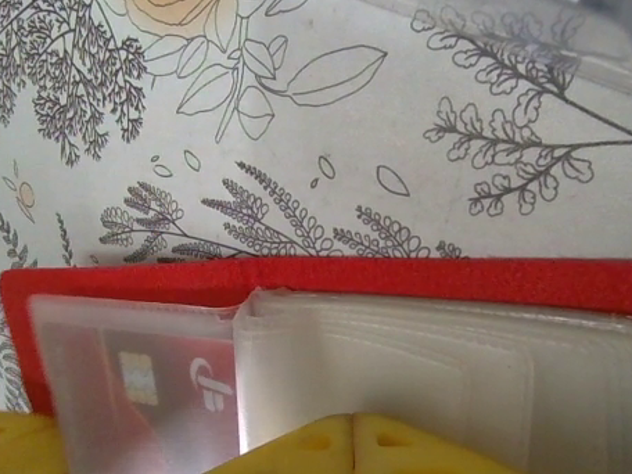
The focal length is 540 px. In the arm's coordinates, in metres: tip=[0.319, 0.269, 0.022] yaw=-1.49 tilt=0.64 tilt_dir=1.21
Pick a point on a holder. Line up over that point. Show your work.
Holder: pixel (384, 279)
Where the gripper would land: (379, 419)
Offset right in the image ~ 0.002 m
Offset up in the image ~ 0.028 m
Image right, in the arm's axes = (cos(yaw), sin(yaw)) = (cos(-1.49), sin(-1.49)) = (0.081, -0.997)
Image up, in the arm's axes = (-sin(yaw), cos(yaw)) = (0.997, 0.081)
Move = offset right * image right + offset up * image up = 0.002 * (0.081, -0.997) + 0.028 * (0.997, 0.081) = (0.028, 0.000) m
Goal = tip + move = (0.319, 0.269) + (0.028, 0.000) = (0.347, 0.269) m
Distance to move = sqrt(0.028**2 + 0.000**2) = 0.028 m
Lined up before the move (within 0.02 m)? 0.028 >= 0.02, so no
